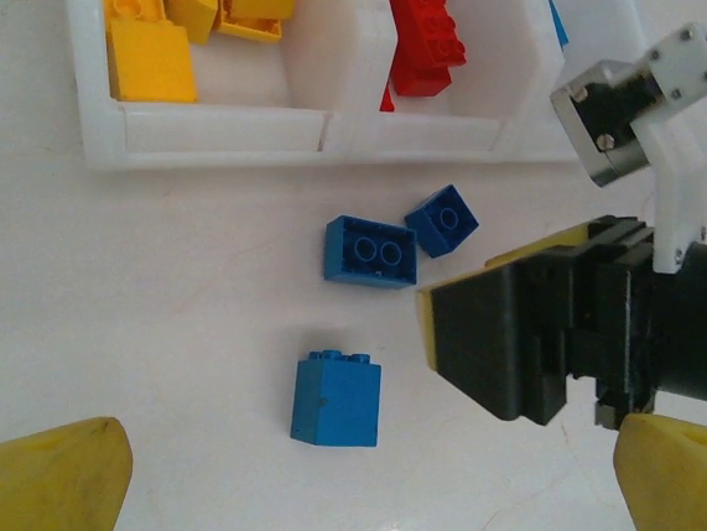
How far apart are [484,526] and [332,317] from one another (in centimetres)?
15.6

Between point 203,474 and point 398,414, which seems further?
point 398,414

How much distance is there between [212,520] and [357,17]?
23.3 centimetres

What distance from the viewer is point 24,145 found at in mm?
212

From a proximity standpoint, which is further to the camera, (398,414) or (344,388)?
(398,414)

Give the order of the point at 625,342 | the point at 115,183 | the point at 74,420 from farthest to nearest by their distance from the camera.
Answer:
the point at 115,183, the point at 74,420, the point at 625,342

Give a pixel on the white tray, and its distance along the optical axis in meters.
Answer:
[227, 138], 0.218 meters

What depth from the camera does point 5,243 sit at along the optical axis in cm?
20.2

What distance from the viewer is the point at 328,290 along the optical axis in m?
0.27

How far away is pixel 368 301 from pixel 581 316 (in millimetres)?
135

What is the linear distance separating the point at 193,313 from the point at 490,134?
20.1cm

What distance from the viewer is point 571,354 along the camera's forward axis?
0.16 m

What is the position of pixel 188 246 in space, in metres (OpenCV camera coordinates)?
(-0.080, -0.009, 0.237)

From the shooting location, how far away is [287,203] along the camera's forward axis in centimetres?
26.7

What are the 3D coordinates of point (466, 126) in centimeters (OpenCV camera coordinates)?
(6.6, -8.1, 28.3)

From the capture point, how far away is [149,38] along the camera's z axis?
212 millimetres

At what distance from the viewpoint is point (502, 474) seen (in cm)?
30.0

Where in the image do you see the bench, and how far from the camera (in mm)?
(152, 336), 222 mm

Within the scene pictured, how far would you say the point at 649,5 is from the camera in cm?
52.5
